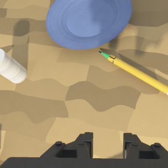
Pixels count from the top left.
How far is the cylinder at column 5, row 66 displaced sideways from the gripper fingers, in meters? The horizontal offset in the image from the tool tip to the cylinder at column 5, row 66 is 0.148 meters left.
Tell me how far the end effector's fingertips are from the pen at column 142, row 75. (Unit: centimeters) From the fingertips, the distance to the pen at column 142, row 75 comes to 13.8 centimeters.
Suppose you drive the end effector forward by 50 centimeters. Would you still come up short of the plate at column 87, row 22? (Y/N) N
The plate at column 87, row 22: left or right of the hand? For alignment with the plate at column 87, row 22, the direction of travel is left.
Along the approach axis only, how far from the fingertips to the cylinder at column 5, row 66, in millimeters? Projected onto the approach axis, the distance from the fingertips to the cylinder at column 5, row 66 comes to 128 millimeters.
